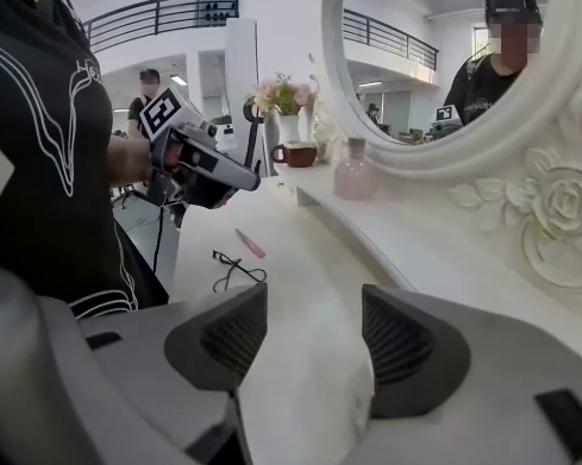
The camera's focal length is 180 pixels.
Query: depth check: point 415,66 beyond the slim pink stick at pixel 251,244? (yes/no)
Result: yes
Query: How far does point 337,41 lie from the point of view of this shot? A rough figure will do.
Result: about 28 cm
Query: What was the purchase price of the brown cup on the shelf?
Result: The price of the brown cup cannot be determined from the photo.
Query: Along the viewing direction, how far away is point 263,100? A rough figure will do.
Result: about 44 cm
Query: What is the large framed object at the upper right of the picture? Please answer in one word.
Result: Mirror
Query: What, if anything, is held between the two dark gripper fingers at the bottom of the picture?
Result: The gripper fingers are open and are holding nothing.
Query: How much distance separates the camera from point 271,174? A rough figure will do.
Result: about 142 cm
